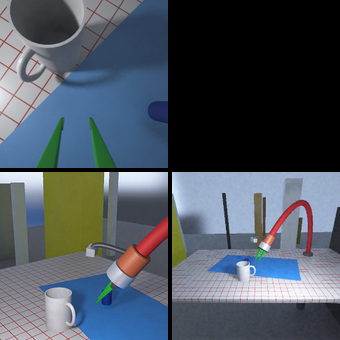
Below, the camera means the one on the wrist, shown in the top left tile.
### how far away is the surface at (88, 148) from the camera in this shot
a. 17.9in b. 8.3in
b

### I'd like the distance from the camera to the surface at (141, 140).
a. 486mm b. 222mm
b

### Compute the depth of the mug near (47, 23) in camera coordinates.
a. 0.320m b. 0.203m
b

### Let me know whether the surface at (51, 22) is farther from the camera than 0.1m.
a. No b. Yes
b

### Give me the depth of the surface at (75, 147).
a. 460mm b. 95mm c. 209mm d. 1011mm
c

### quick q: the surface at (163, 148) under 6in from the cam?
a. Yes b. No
b

